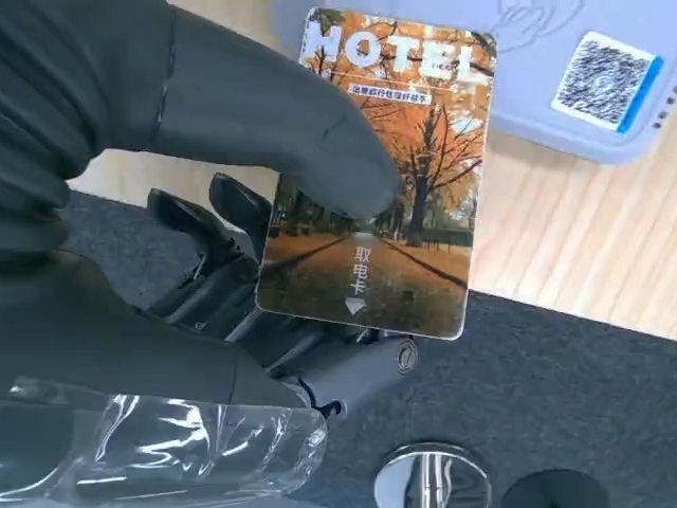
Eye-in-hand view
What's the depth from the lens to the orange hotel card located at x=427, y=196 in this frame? 11.9 centimetres.
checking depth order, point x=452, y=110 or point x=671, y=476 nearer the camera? Point x=452, y=110.
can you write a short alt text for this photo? a dark robotic gripper reaches over a motel card with an autumn scene, with a wooden surface and dark grey fabric behind it.
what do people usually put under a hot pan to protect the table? a trivet or heat mat
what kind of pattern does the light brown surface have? pale wood grain
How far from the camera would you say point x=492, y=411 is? 102.2 centimetres.
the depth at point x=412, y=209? 11.9 centimetres.
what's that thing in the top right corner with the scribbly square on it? it's a pale bluish-grey plastic-looking object with a white label stuck on it.
